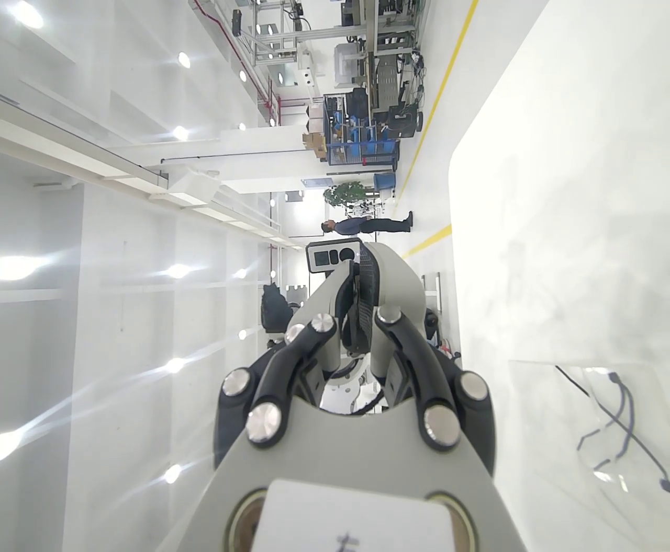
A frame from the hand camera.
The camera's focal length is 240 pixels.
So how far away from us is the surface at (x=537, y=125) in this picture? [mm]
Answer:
Approx. 250 millimeters.
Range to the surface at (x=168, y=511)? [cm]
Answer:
Approx. 377.4 centimeters.
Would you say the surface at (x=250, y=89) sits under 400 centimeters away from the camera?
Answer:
Nope.
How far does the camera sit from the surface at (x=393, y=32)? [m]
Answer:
Approx. 3.260 meters.
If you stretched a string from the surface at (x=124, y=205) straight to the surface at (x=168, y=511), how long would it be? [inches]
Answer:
Approx. 202.6 inches.
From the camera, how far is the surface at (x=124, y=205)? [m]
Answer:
Approx. 4.033 meters.
